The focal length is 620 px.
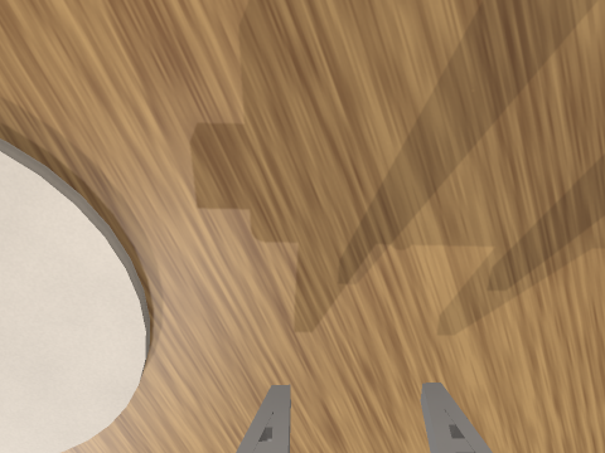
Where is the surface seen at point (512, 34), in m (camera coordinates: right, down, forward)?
(0.038, -0.035, 0.111)

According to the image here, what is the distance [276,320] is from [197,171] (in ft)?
0.138

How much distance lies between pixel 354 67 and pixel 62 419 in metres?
0.117

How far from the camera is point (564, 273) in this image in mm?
138

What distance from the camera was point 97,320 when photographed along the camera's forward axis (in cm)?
14.4

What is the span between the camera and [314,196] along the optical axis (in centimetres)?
13.0

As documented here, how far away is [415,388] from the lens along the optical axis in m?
0.157

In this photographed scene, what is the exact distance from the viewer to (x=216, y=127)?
123 mm

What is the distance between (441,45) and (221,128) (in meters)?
0.045

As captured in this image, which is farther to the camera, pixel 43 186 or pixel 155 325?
pixel 155 325

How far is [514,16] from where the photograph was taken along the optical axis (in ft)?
0.360

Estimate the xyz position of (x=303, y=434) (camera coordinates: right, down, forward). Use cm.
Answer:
(0.0, 5.7, 16.8)

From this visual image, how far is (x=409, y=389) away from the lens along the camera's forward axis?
0.158 metres

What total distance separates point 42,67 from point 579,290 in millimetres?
123

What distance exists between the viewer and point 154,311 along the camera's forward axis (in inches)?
5.79
